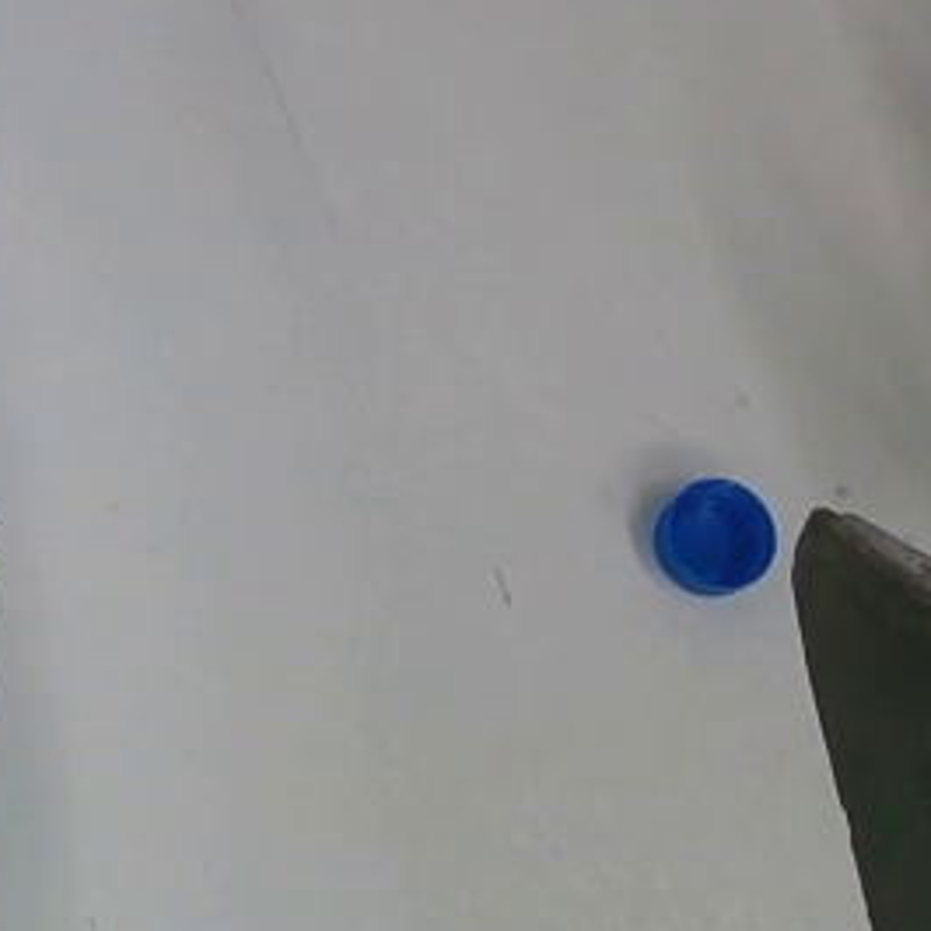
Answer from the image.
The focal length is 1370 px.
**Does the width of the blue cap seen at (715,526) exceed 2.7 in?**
No.

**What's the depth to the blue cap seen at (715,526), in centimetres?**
36.8 cm.

